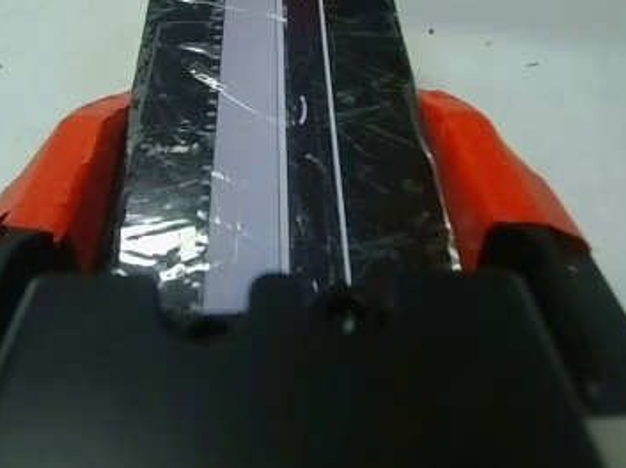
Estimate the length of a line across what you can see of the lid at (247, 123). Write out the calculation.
Actual span ≈ 5.8 cm
Endpoints: (128, 123), (419, 123)
Span in pixels = 419 - 128 = 291 px
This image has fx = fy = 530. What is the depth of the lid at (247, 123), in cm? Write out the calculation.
Distance from the camera = focal length · actual span / span in pixels = 530 · 5.8 / 291 = 10.6 cm
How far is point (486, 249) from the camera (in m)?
0.082
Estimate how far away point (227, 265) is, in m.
0.088
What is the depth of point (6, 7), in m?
0.149
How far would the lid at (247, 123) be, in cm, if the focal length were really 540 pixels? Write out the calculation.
Distance from the camera = focal length · actual span / span in pixels = 540 · 5.8 / 291 = 10.8 cm
